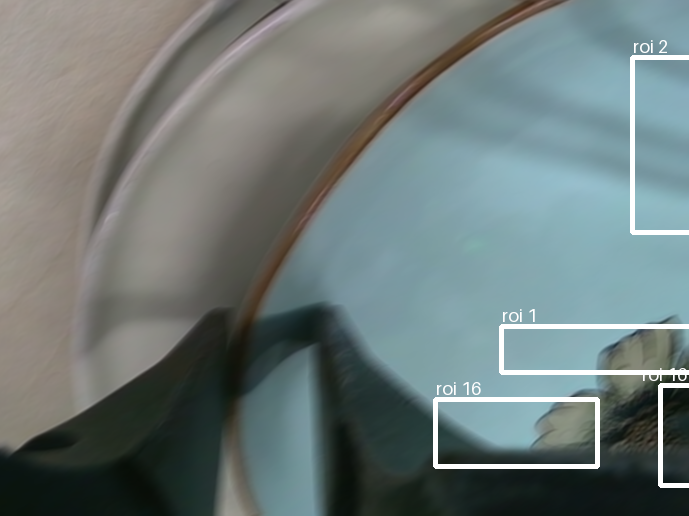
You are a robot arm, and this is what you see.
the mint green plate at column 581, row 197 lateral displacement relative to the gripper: right: 7.9 centimetres
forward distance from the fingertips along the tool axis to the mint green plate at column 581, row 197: 3.0 centimetres
